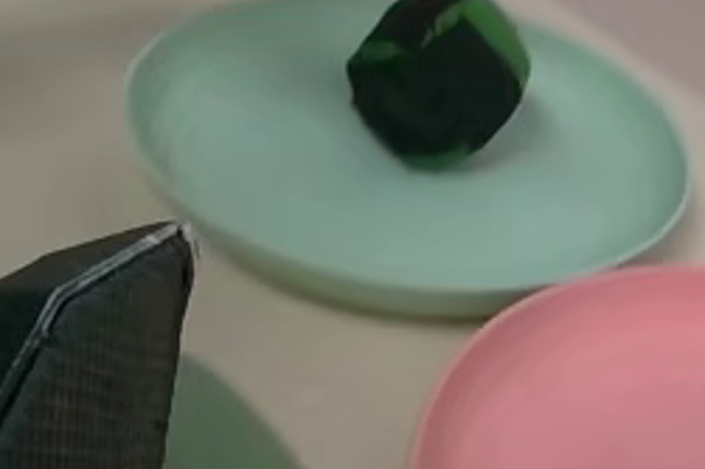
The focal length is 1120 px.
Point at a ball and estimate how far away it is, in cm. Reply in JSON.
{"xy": [442, 74], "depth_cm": 37.5}
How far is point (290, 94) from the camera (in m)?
0.422
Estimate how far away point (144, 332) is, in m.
0.088
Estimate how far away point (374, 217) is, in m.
0.363
